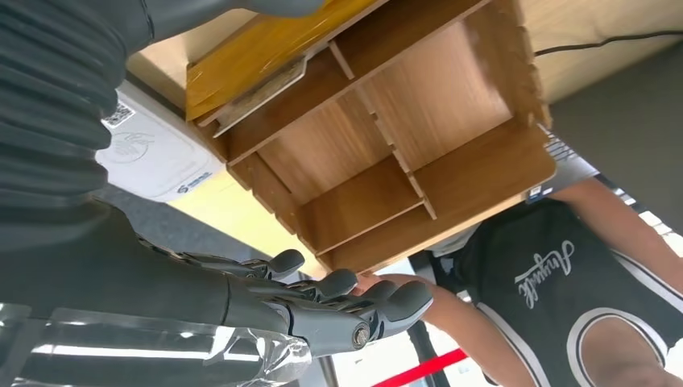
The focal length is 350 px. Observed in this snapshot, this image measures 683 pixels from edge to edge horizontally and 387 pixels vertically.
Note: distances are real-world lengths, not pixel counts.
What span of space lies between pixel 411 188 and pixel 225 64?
0.524ft

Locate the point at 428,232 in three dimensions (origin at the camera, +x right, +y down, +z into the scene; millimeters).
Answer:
(69, 27, 274)

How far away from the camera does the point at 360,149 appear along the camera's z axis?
0.289 m

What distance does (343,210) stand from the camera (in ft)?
0.953

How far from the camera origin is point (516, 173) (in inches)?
10.26

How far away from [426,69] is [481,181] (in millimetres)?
96

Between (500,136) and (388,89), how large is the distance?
0.102m

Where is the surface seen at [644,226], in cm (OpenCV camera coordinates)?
(71.3, 6.6, 80.4)

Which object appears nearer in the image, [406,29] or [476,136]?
[406,29]

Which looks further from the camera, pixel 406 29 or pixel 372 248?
pixel 372 248

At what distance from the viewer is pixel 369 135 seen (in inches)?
11.13

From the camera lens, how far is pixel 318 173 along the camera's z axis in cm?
29.8

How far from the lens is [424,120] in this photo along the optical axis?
10.93 inches

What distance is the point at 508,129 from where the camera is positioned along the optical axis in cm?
28.1

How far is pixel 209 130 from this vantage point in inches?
8.80

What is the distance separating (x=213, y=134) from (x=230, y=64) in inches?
1.84

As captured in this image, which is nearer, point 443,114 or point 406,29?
point 406,29

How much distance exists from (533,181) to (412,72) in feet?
0.391

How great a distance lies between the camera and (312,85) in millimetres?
221

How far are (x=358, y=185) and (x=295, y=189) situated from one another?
55 mm

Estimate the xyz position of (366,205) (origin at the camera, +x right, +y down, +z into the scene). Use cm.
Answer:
(2.1, 0.6, 28.3)
